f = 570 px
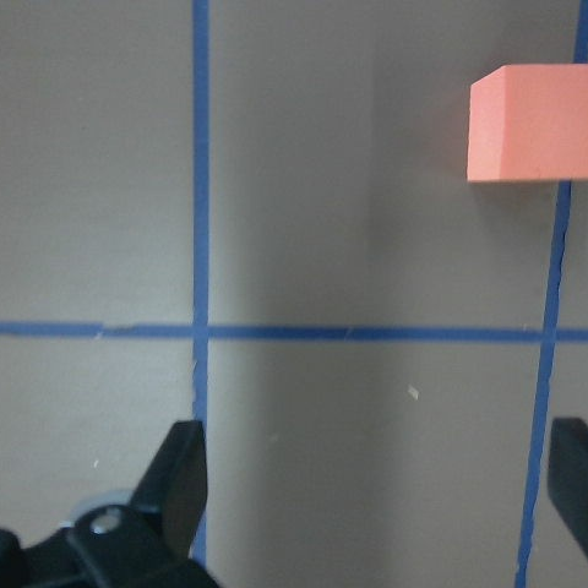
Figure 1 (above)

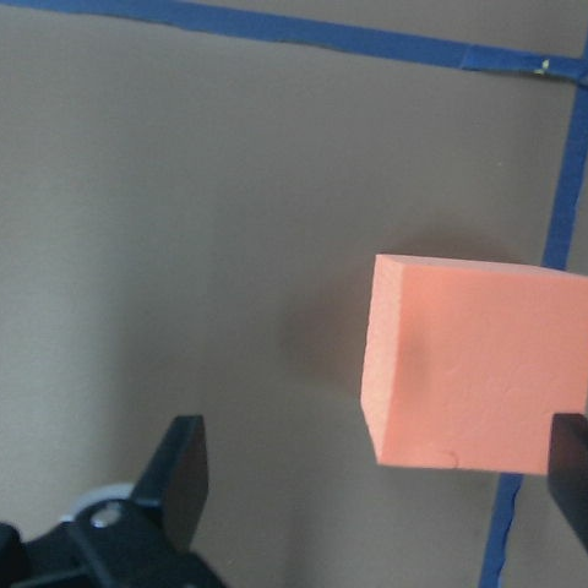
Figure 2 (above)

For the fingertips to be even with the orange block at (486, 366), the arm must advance 0.5 inches.
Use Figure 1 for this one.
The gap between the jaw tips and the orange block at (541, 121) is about 9.0 inches.
